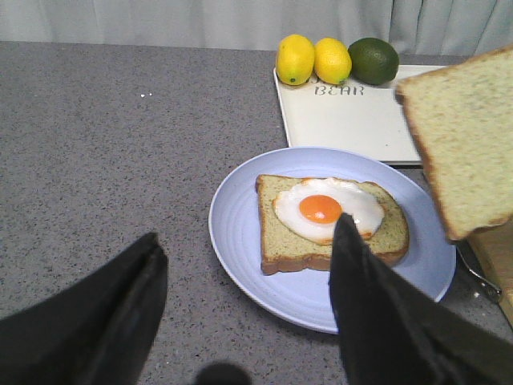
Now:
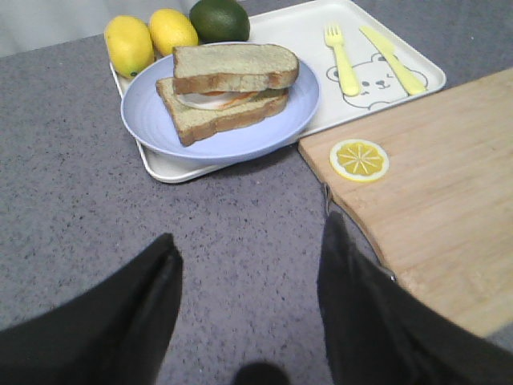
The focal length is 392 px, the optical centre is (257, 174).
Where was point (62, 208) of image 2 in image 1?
[217, 155]
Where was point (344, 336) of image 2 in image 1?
on the gripper
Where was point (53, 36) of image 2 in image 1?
[232, 42]
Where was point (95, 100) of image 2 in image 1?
[255, 92]
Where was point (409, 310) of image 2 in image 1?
on the gripper
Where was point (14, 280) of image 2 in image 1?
[173, 190]
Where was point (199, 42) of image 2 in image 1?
[350, 72]
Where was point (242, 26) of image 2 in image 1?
[392, 67]
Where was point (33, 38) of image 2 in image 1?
[217, 39]
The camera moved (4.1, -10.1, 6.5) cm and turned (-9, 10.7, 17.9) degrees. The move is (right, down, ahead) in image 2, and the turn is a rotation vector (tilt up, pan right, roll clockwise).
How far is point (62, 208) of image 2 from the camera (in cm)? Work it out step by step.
In image 1: (217, 155)
Lens distortion: small
Without the rotation = (217, 155) rotated by (9, -10.7, -17.9) degrees = (126, 117)
Shift in y = 117 - 208 = -91 px
Pixels from centre = 117 - 174 = -57 px
Depth = (focal length * move down - pixels from centre * move ahead) / shift = (392 * (-10.1) - (-57) * 6.5) / (-91) = (-3959.2 - (-370.5)) / (-91) = -3588.7 / (-91) = 39.4 cm
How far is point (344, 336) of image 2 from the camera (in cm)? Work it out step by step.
In image 1: it moves with the camera, so can't triangulate
Estimated depth ~ 9.9 cm
